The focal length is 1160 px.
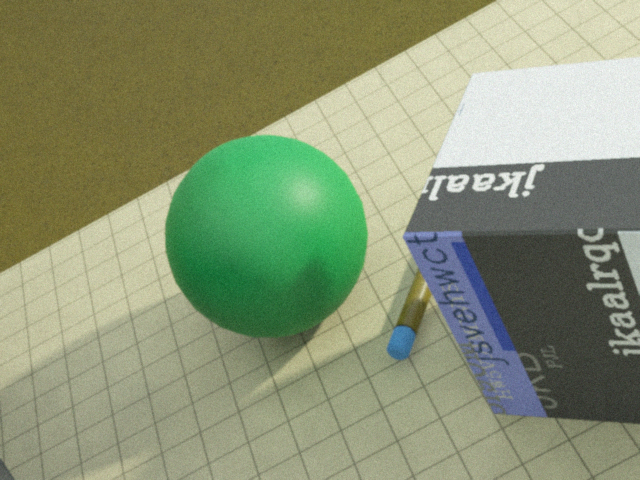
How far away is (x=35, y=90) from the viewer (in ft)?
8.114

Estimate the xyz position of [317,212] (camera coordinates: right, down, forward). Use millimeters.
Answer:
(-1, -8, 358)

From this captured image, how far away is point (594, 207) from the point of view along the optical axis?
0.884ft

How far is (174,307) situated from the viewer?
0.435 m

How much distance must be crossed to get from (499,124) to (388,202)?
0.409ft

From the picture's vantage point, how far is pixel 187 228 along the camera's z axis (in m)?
0.362

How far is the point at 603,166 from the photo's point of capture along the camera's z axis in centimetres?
27.8

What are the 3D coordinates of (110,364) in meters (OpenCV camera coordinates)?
(-0.077, 0.046, 0.427)

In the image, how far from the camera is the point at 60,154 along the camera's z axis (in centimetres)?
223.2

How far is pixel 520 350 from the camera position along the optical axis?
1.014 ft

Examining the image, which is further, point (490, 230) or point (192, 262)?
point (192, 262)

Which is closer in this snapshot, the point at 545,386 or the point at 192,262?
the point at 545,386

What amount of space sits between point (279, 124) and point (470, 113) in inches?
7.46

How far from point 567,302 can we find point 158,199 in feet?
0.803

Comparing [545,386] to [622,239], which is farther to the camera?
[545,386]

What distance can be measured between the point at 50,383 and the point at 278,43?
1.805m

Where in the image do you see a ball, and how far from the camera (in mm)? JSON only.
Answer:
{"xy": [266, 236], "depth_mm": 352}

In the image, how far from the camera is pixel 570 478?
0.313 m
